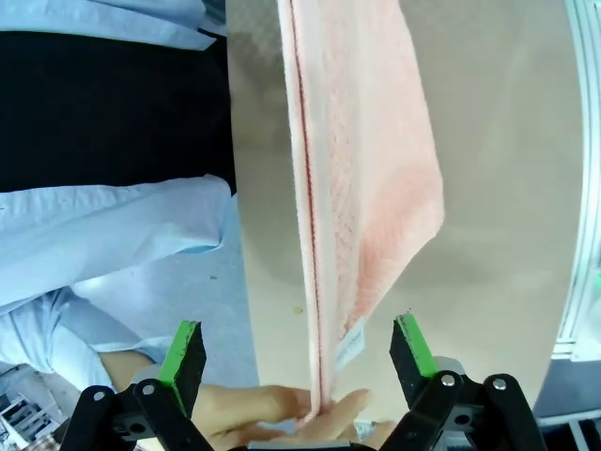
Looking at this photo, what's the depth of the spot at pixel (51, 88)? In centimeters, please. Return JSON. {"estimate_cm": 30.0}
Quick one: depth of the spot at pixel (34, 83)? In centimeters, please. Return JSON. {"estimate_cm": 28.1}
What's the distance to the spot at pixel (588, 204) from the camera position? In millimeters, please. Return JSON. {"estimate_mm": 525}
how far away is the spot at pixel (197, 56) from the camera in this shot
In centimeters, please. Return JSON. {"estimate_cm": 48.8}
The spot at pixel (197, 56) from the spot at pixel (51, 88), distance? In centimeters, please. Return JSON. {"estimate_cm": 25.5}
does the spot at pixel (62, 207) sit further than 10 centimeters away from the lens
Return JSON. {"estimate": true}
